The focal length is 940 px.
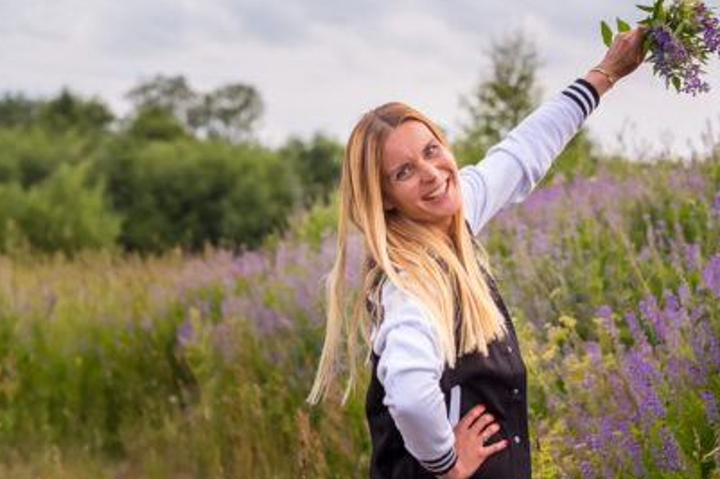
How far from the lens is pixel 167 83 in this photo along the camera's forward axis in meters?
60.3

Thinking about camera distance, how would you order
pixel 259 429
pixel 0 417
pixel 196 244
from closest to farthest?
pixel 259 429 < pixel 0 417 < pixel 196 244

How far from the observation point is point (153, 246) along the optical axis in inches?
1234

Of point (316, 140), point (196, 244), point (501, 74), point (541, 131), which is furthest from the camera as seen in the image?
point (316, 140)

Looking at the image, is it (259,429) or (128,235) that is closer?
(259,429)

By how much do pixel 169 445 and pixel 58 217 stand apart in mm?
20400

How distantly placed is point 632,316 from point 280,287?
410cm

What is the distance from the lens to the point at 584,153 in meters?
11.1

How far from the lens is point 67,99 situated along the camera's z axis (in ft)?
151

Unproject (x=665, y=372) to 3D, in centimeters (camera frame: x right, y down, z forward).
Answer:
(124, 54, 377)

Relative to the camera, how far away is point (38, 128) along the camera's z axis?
3633 centimetres

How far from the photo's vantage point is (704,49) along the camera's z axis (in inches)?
126

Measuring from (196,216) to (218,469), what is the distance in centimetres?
2602

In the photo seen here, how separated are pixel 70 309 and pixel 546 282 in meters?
5.32

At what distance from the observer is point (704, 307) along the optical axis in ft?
12.7

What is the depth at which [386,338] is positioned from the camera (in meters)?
2.37

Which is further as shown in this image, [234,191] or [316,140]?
[316,140]

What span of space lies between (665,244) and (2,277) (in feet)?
23.8

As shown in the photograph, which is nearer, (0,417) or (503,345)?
(503,345)

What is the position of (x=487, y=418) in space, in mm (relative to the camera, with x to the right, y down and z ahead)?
(337, 474, 2477)

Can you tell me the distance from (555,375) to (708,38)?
6.70 ft

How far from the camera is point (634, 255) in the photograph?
5.41 m

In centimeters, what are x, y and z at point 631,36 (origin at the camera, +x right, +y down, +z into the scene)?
(97, -73, 330)
